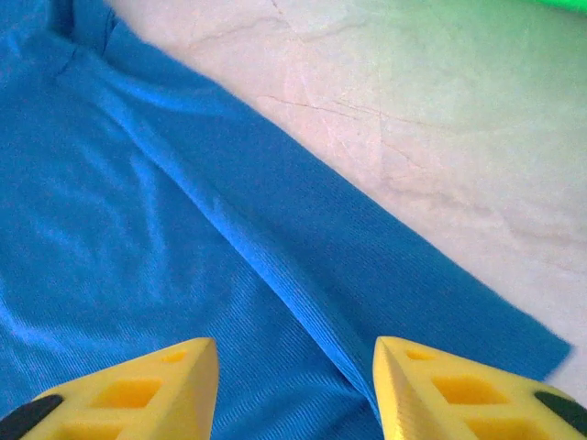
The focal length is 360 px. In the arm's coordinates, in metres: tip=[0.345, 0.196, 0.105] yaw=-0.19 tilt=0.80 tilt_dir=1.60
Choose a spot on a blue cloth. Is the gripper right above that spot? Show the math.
Blue cloth: at (138, 212)
Going straight down, the gripper lands at: (329, 350)
Offset right in the picture ≈ -0.119 m
Offset up in the picture ≈ 0.081 m
Picture right, in the arm's axes = (cos(yaw), sin(yaw)) = (cos(-0.19), sin(-0.19)) = (0.982, -0.189)
Picture up, in the arm's axes = (-sin(yaw), cos(yaw)) = (0.189, 0.982)
Move = offset right × picture right + offset up × picture up = -0.119 × (0.982, -0.189) + 0.081 × (0.189, 0.982) = (-0.102, 0.102) m
New position = tip + move = (0.345, 0.196) + (-0.102, 0.102) = (0.243, 0.298) m
Length of the move = √((-0.102)² + 0.102²) = 0.144 m
Lined up (within 0.02 m)? 0.144 ≥ 0.02, so no
